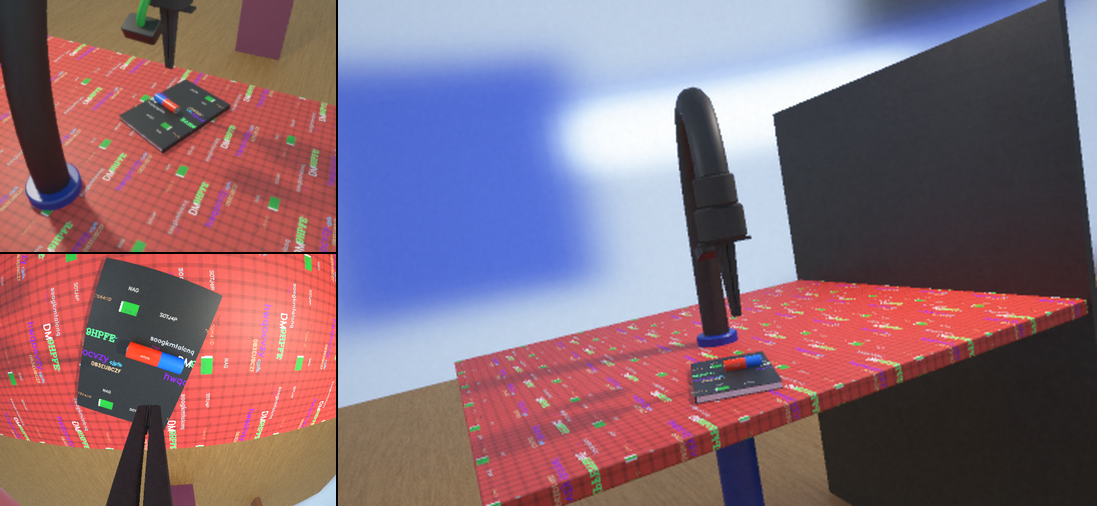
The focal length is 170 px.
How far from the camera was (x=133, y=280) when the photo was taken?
0.528 feet

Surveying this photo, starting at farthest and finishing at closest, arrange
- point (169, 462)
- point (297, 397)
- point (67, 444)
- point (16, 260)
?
point (169, 462), point (67, 444), point (297, 397), point (16, 260)

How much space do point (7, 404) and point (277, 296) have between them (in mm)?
505

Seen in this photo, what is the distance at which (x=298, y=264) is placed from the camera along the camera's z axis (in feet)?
0.51

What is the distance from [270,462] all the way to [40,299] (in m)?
2.27

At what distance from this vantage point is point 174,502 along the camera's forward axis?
57.76 inches

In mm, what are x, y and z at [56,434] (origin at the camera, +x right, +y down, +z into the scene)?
(-216, 104, 271)

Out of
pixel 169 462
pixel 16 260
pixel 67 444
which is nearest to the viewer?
pixel 16 260

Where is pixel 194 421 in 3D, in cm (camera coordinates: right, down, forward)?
(4.1, 6.5, 26.2)

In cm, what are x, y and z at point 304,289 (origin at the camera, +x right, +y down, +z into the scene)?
(19.9, -13.2, 17.1)

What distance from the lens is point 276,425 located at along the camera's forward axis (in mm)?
280

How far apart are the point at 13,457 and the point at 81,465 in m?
1.27

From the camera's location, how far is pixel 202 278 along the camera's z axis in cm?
17.2

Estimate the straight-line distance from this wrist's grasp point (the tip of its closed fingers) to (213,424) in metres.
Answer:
0.18

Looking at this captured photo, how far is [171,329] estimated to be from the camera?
0.19 meters

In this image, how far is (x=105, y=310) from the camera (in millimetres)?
174

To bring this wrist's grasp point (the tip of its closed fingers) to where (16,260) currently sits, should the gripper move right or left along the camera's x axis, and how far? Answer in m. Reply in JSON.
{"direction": "left", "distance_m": 0.206}

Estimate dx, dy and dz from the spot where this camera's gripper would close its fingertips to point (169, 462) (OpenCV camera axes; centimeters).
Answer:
(2.8, 74.3, 134.7)

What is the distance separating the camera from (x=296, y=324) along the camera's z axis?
195 millimetres

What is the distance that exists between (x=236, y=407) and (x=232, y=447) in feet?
4.57

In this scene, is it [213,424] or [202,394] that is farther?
[213,424]

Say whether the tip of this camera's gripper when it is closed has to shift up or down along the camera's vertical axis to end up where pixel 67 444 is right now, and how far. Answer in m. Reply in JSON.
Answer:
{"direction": "down", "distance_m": 0.107}

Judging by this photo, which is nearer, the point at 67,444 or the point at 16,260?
the point at 16,260

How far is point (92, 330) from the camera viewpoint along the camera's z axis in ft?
0.60

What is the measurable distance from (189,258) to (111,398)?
0.20m

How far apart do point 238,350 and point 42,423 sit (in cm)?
35.6

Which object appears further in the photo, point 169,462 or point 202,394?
point 169,462
